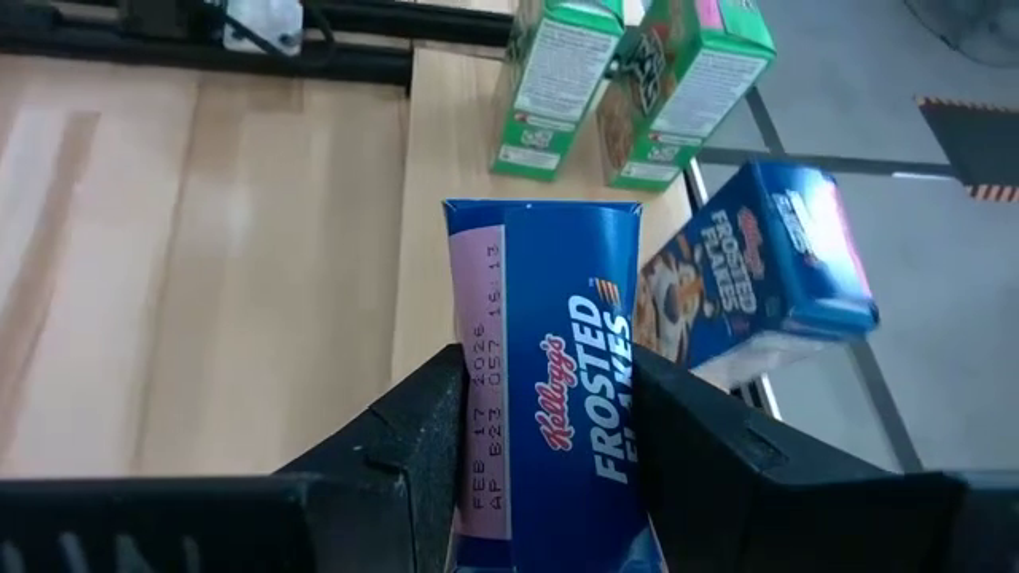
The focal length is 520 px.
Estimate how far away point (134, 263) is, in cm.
30.2
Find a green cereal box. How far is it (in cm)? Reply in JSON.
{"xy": [698, 56], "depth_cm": 25.4}
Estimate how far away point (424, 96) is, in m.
0.35
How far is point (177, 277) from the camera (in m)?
0.30
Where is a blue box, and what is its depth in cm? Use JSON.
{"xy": [755, 296], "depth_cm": 21.0}
